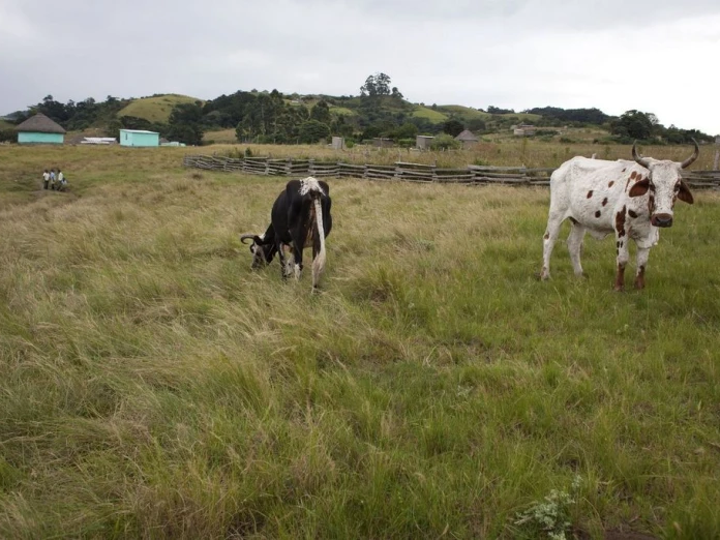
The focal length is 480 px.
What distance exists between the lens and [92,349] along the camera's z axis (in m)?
4.30

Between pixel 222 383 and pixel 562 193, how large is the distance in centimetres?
510

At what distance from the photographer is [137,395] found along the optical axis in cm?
342

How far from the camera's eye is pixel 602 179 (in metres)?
5.92

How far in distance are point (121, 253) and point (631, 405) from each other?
7.86 metres

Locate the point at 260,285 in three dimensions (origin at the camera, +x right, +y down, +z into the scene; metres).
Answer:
(-1.25, 0.19, 6.06)

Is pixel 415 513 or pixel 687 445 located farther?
pixel 687 445

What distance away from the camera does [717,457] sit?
103 inches

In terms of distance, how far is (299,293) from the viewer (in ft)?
19.1

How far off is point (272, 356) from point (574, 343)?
255cm

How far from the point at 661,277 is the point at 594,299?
1.27m

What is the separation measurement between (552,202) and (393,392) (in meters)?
4.35

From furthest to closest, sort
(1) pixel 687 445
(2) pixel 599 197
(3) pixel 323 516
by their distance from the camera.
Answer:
(2) pixel 599 197, (1) pixel 687 445, (3) pixel 323 516

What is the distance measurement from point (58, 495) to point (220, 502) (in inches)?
37.2

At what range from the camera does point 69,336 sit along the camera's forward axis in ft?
14.5

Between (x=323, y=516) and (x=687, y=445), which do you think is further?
(x=687, y=445)

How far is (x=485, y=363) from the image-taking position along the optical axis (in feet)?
12.6

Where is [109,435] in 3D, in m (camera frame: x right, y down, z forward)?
(-1.54, 1.01, 2.97)

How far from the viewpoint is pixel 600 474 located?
8.23 feet

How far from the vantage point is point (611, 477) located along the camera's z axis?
2.51 metres

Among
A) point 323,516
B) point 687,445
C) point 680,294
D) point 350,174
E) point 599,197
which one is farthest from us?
point 350,174

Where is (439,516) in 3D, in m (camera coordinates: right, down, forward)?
(0.37, 1.16, 2.26)

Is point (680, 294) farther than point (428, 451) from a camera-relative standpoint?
Yes
